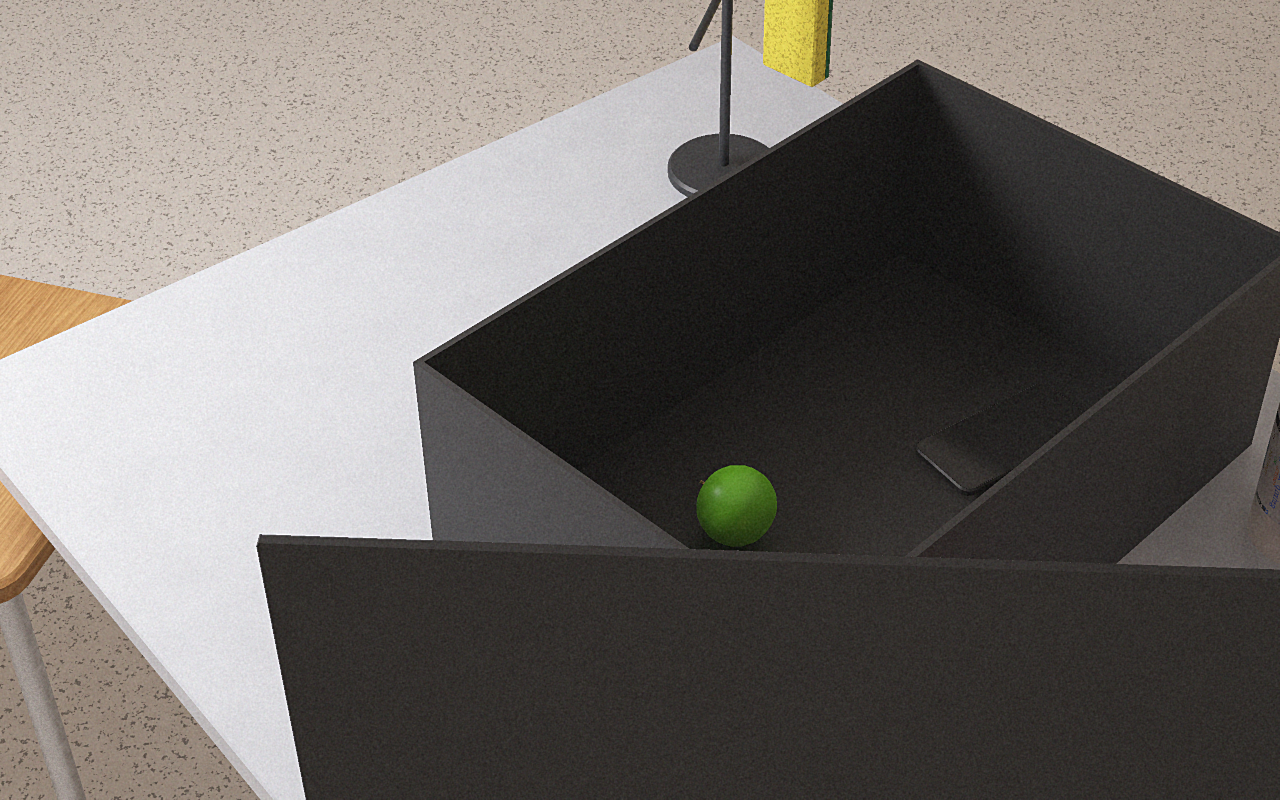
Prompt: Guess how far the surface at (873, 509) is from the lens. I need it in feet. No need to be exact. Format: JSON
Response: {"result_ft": 6}

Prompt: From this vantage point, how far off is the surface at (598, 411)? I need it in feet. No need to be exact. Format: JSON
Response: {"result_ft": 6}

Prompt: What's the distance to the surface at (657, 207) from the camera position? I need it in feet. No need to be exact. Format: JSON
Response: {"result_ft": 7}

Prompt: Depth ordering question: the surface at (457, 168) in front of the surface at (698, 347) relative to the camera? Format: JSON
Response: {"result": false}

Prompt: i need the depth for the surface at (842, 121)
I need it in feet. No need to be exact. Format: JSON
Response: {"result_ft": 6}

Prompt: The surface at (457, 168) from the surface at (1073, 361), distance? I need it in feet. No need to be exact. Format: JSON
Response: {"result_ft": 2}

